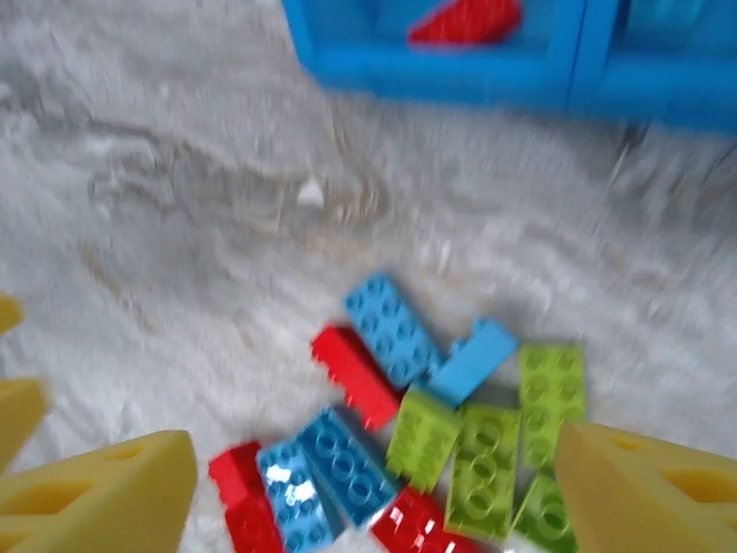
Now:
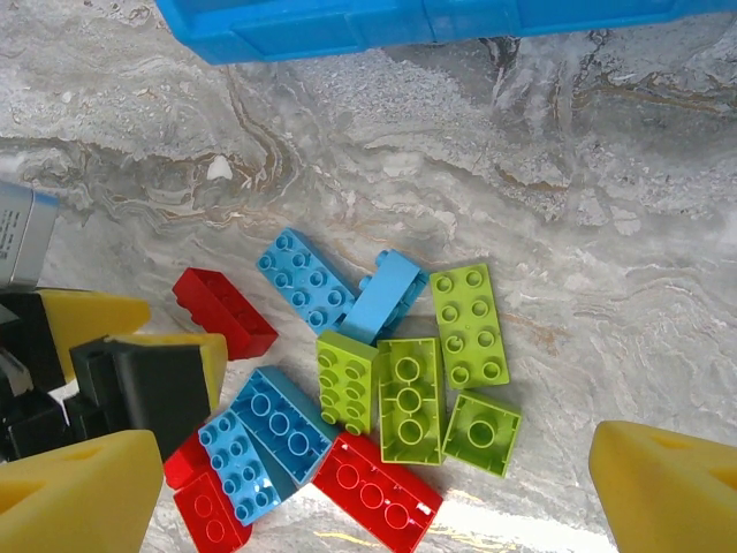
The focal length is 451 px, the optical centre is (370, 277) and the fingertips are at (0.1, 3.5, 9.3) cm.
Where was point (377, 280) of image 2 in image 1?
[472, 347]
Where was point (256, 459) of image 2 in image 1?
[314, 494]
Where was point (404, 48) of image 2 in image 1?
[524, 112]
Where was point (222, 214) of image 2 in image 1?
[308, 240]
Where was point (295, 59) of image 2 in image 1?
[412, 102]
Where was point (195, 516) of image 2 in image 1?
[242, 538]
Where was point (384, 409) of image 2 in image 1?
[455, 473]
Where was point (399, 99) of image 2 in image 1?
[511, 159]
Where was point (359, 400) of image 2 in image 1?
[432, 460]
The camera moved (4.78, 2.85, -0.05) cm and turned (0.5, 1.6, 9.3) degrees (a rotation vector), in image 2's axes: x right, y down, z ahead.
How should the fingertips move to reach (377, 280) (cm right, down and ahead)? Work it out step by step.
Same point in image 1: (472, 347)
Lens distortion: small
With the camera's turn undone = (472, 347) rotated by (-0.5, -1.6, -9.3) degrees = (469, 334)
Disparity in x = 469 - 377 = 92 px
Pixels from centre = 469 - 370 = 99 px
Depth = (focal length · move right - pixels from centre · move ahead) / disparity = (451 · 4.78 - 99 · (-0.05)) / 92 = (2155.78 - (-4.95)) / 92 = 2160.73 / 92 = 23.5 cm
Right of the camera = (x - centre x) · depth / focal length = (377 - 370) · 23.5 / 451 = 0.4 cm
Down from the camera = (y - centre y) · depth / focal length = (280 - 277) · 23.5 / 451 = 0.2 cm
From the fingertips = (right, down, depth) - fingertips = (0.4, 0.2, 23.5) - (0.1, 3.5, 9.3) = (0.3, -3.3, 14.2) cm
Is that point where the fingertips would close? no
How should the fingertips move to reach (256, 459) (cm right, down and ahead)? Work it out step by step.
Same point in image 1: (314, 494)
Lens distortion: small
With the camera's turn undone = (314, 494) rotated by (-0.5, -1.6, -9.3) degrees = (337, 507)
Disparity in x = 337 - 256 = 81 px
Pixels from centre = 337 - 370 = -33 px
Depth = (focal length · move right - pixels from centre · move ahead) / disparity = (451 · 4.78 - (-33) · (-0.05)) / 81 = (2155.78 - 1.65) / 81 = 2154.13 / 81 = 26.6 cm
Right of the camera = (x - centre x) · depth / focal length = (256 - 370) · 26.6 / 451 = -6.7 cm
Down from the camera = (y - centre y) · depth / focal length = (459 - 277) · 26.6 / 451 = 10.7 cm
From the fingertips = (right, down, depth) - fingertips = (-6.7, 10.7, 26.6) - (0.1, 3.5, 9.3) = (-6.8, 7.2, 17.3) cm
Is that point where the fingertips would close? no
